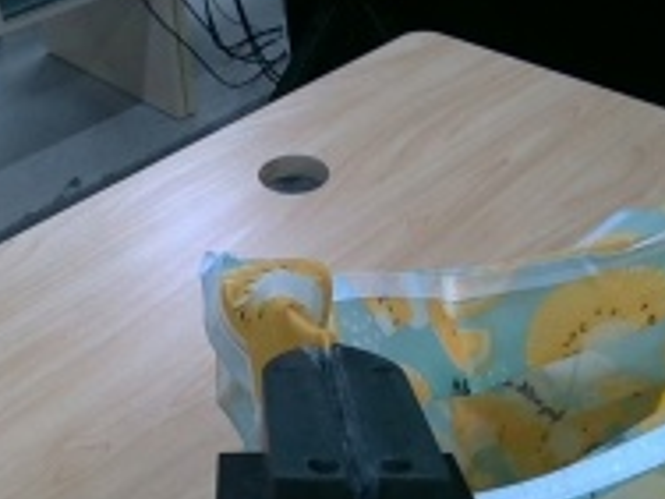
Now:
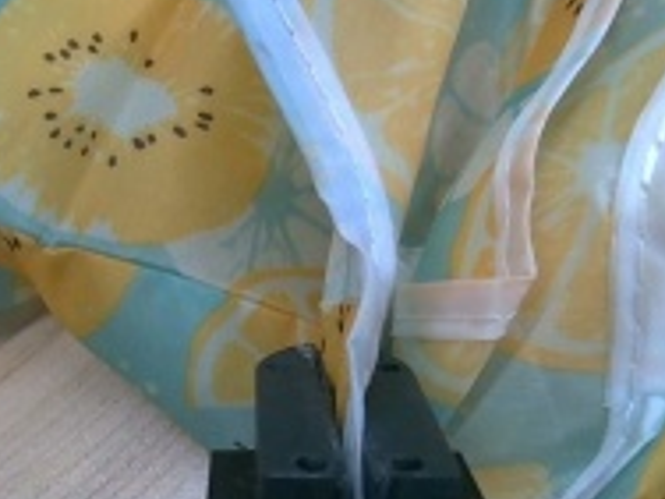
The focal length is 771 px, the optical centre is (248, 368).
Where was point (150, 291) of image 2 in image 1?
out of view
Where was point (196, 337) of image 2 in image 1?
out of view
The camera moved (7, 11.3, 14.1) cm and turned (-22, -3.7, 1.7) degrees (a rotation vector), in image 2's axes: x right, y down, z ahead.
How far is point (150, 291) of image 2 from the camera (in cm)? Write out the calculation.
Same point in image 1: out of view, so can't triangulate
Depth ≈ 10.6 cm
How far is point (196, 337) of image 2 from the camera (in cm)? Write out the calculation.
Same point in image 1: out of view, so can't triangulate
Depth ≈ 10.2 cm
